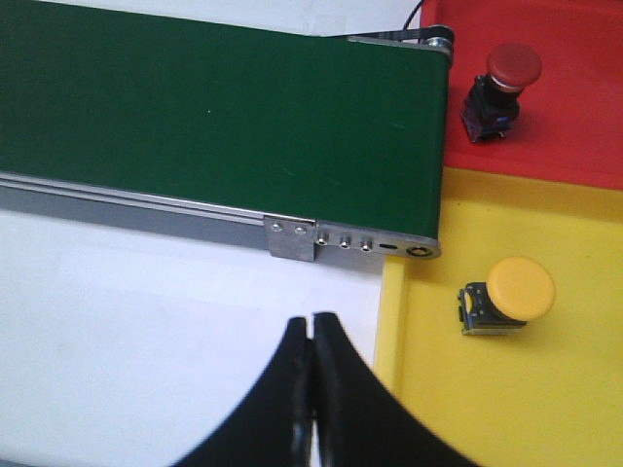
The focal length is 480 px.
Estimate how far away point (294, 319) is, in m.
0.110
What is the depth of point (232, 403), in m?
0.323
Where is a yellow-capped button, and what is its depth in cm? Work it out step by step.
Location: (520, 286)
Edges: (499, 309), (542, 266)
Apparent span = √((542 − 499)² + (309 − 266)²) = 61 px
Physical span ≈ 3.7 cm
Distance = focal length × physical span / apparent span = 480 × 3.7 / 61 = 29.1 cm
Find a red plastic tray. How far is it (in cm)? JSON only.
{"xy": [566, 138], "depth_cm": 40.6}
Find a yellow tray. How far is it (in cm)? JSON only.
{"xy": [531, 398], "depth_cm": 32.3}
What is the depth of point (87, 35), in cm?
36.1
